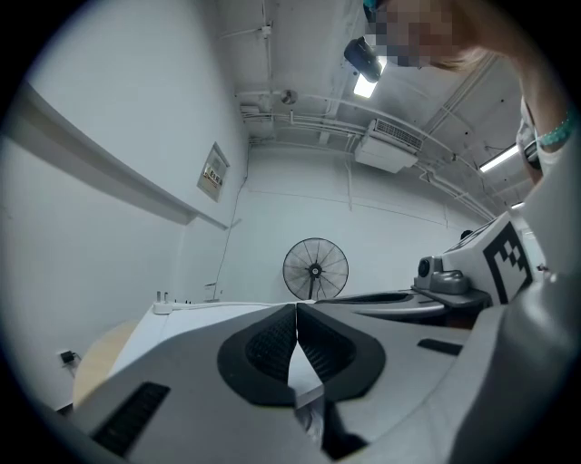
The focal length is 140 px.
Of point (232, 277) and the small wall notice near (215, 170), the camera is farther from point (232, 277).
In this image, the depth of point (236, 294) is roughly 1.71 m.
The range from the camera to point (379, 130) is 1.39 m.
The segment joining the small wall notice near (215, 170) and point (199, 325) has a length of 1.64 m.
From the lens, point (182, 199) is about 0.92 m away.
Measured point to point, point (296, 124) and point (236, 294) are 2.63 m apart.
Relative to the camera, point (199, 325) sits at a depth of 0.18 m.
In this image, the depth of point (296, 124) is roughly 1.75 m.
